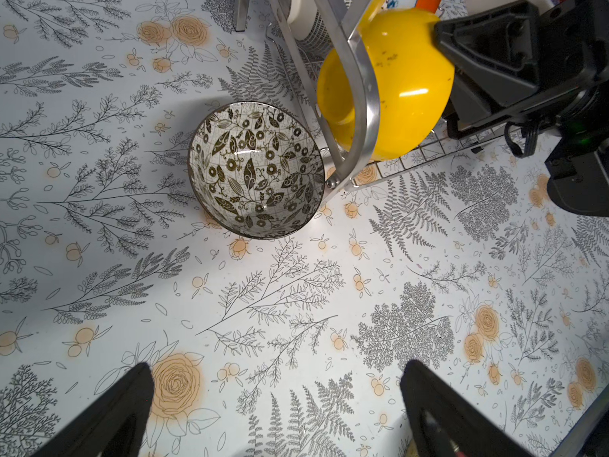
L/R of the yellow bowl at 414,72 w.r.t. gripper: Right
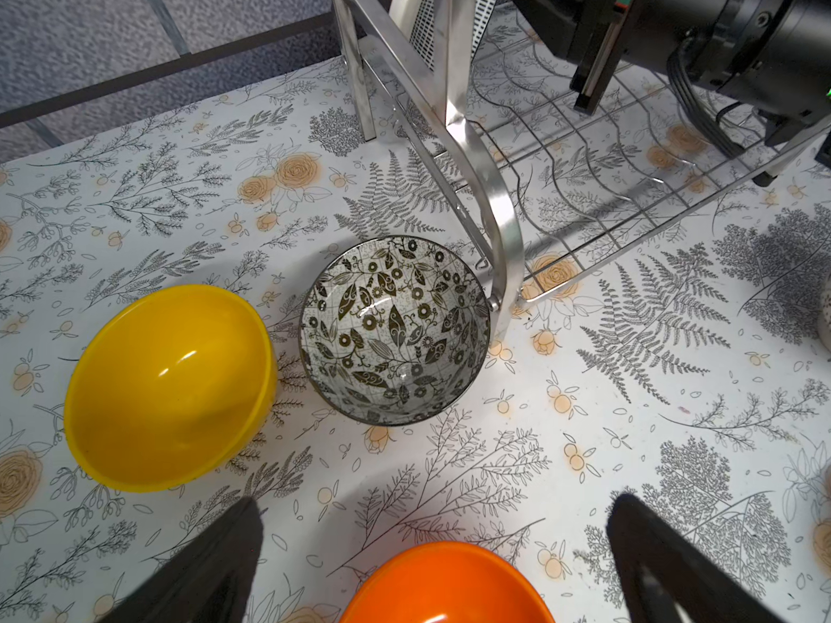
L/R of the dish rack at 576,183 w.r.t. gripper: Right
